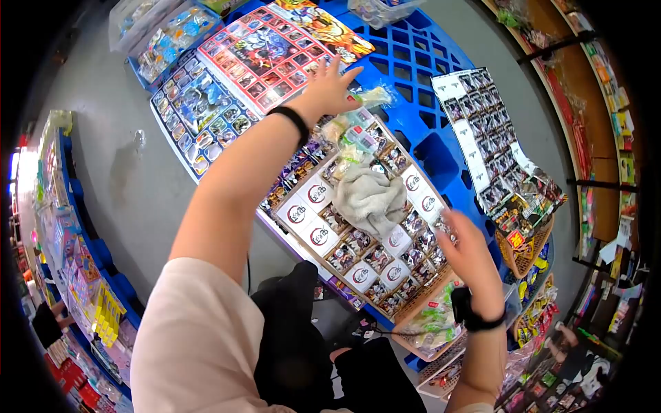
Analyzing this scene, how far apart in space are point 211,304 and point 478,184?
2.166 ft

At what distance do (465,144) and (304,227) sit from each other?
488mm

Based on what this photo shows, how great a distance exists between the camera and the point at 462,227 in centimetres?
25.9

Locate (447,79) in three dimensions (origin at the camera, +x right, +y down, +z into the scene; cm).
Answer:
(33.6, -38.9, 45.5)

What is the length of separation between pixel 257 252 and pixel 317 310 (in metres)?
0.29

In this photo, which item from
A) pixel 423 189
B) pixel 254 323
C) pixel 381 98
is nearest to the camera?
pixel 254 323

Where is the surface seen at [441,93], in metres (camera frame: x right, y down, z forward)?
(0.303, -0.330, 0.456)

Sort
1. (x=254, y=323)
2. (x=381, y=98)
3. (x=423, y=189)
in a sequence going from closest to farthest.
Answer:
1. (x=254, y=323)
2. (x=381, y=98)
3. (x=423, y=189)

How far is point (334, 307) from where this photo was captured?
0.67 meters

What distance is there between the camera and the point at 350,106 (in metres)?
0.36

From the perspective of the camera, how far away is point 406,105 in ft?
1.51

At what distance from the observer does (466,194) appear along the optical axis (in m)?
0.51

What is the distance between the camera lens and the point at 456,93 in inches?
18.06

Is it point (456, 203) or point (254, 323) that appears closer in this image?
point (254, 323)

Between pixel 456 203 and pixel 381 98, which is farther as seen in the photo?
pixel 456 203

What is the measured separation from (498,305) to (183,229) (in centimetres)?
39.9

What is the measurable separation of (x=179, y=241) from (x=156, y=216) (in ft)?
1.82

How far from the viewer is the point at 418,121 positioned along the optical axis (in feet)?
1.53

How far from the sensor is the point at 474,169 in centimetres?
50.3

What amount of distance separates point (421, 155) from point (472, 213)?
237mm

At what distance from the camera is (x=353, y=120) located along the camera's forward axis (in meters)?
0.43

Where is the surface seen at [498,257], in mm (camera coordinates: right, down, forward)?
(594, 157, 567)

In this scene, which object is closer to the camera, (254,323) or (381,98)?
(254,323)
